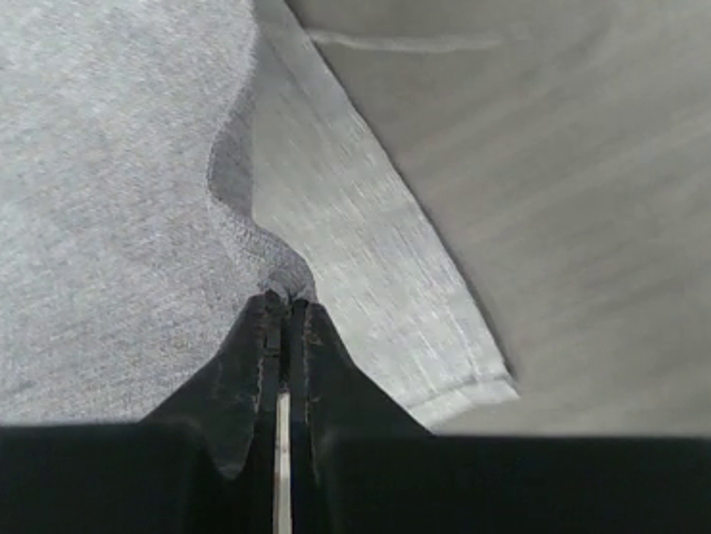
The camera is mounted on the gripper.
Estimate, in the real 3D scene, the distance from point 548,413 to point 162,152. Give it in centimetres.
Approx. 13.7 centimetres
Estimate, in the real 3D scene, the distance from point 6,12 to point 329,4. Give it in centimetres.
Approx. 8.5 centimetres
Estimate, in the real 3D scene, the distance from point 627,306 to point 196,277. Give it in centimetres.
Approx. 11.9 centimetres
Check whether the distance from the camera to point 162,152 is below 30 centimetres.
Yes
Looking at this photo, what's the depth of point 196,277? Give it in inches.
Approx. 8.3 inches
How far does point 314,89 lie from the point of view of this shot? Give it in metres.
Approx. 0.198 metres
